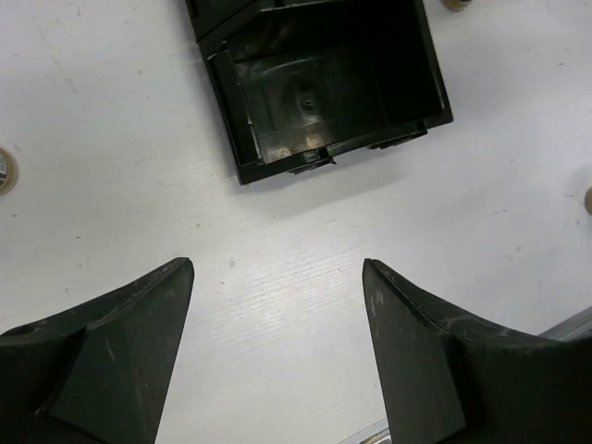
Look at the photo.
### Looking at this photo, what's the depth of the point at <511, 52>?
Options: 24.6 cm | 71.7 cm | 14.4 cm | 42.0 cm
42.0 cm

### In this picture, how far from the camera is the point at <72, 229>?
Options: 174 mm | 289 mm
289 mm

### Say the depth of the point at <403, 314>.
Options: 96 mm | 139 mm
96 mm

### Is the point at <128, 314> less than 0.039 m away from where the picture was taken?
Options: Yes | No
No

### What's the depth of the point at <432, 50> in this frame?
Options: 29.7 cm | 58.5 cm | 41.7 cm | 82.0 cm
29.7 cm

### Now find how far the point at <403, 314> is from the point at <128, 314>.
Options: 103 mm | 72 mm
72 mm

